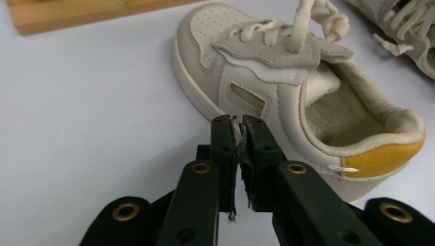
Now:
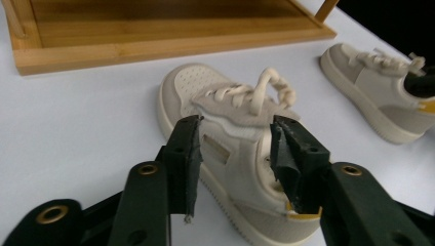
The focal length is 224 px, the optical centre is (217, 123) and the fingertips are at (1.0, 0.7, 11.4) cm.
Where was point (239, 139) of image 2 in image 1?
[275, 83]
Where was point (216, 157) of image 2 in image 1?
[247, 108]
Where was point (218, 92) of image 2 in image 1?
[244, 31]
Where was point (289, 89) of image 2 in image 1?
[339, 16]
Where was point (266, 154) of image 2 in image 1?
[312, 100]
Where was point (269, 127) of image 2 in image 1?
[315, 67]
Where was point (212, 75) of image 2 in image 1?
[235, 14]
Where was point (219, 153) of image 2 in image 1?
[250, 103]
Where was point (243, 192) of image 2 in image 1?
[286, 147]
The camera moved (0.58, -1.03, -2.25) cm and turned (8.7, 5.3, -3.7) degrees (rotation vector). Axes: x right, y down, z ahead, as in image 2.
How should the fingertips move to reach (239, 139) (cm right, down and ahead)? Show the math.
Same point in image 1: (275, 83)
Lens distortion: small
Without the rotation = (275, 83) rotated by (-8.7, -5.3, 3.7) degrees = (254, 121)
Shift in y = 121 - 139 = -18 px
Pixels from centre = 121 - 123 = -2 px
Depth = (focal length * move down - pixels from centre * move ahead) / shift = (224 * (-1.03) - (-2) * (-2.25)) / (-18) = (-230.72 - 4.5) / (-18) = -235.22 / (-18) = 13.1 cm
Right of the camera = (x - centre x) * depth / focal length = (239 - 217) * 13.1 / 224 = 1.3 cm
Down from the camera = (y - centre y) * depth / focal length = (139 - 123) * 13.1 / 224 = 0.9 cm
From the fingertips = (right, down, depth) - fingertips = (1.3, 0.9, 13.1) - (1.0, 0.7, 11.4) = (0.3, 0.2, 1.7) cm
Is that point where the fingertips would close? no
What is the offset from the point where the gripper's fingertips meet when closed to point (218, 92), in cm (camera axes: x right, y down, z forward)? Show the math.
Same point in image 1: (244, 31)
Lens distortion: small
Without the rotation = (244, 31) rotated by (-8.7, -5.3, 3.7) degrees = (227, 70)
Shift in y = 70 - 92 = -22 px
Pixels from centre = 70 - 123 = -53 px
Depth = (focal length * move down - pixels from centre * move ahead) / shift = (224 * (-1.03) - (-53) * (-2.25)) / (-22) = (-230.72 - 119.25) / (-22) = -349.97 / (-22) = 15.9 cm
Right of the camera = (x - centre x) * depth / focal length = (218 - 217) * 15.9 / 224 = 0.1 cm
Down from the camera = (y - centre y) * depth / focal length = (92 - 123) * 15.9 / 224 = -2.2 cm
From the fingertips = (right, down, depth) - fingertips = (0.1, -2.2, 15.9) - (1.0, 0.7, 11.4) = (-0.9, -2.9, 4.5) cm
Is that point where the fingertips would close? no
